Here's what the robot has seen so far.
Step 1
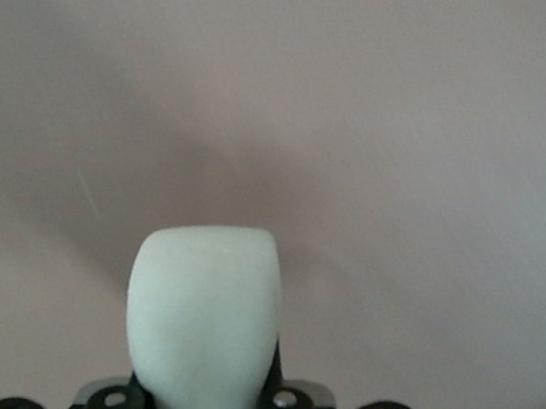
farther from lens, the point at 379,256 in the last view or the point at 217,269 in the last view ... point at 379,256 in the last view
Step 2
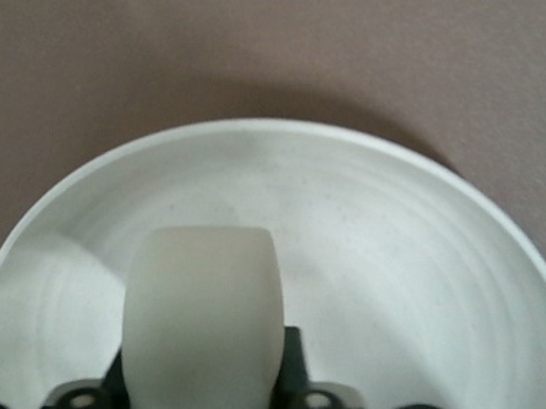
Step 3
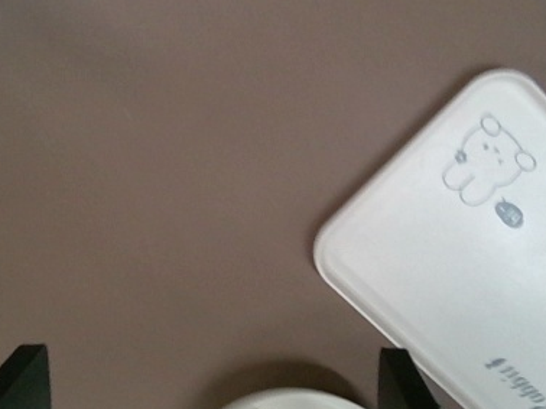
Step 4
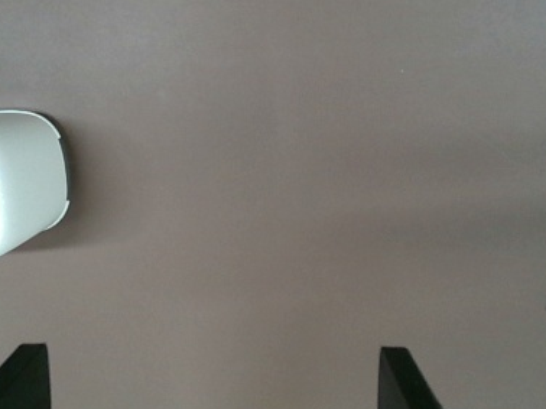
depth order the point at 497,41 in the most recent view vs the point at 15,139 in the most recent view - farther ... point at 497,41 in the most recent view
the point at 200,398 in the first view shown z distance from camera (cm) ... 12.4
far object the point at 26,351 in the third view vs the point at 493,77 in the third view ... point at 493,77 in the third view
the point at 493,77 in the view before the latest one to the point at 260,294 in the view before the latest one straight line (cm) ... 25.4
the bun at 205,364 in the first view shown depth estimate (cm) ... 12.5
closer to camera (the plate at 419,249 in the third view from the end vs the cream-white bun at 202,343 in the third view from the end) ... cream-white bun
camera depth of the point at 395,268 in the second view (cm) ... 18.6
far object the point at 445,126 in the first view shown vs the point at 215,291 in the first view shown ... point at 445,126 in the first view shown
